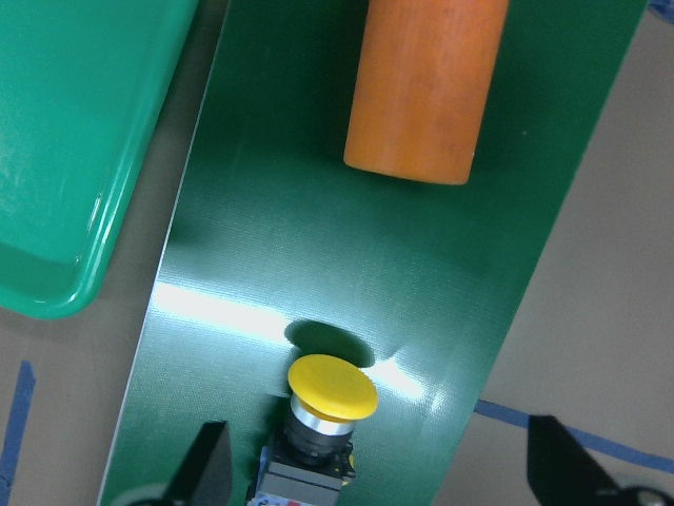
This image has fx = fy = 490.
Question: Need to align with the orange cylinder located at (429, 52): what's my horizontal and vertical correction?
Answer: right 0.6 inches and up 4.7 inches

Question: Need to align with the yellow button: what's my horizontal and vertical correction?
Answer: left 0.6 inches and up 0.0 inches

Question: how far do I still have to push forward to be even with the yellow button
Answer: approximately 1.5 inches

